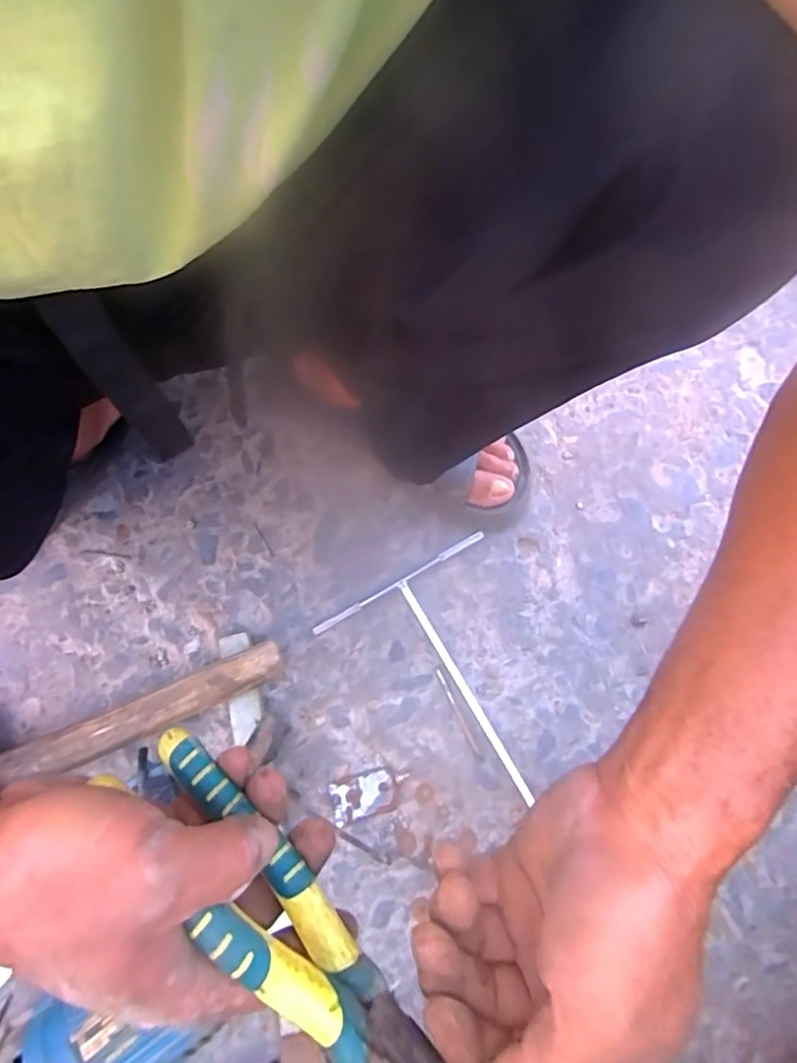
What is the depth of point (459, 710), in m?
0.51
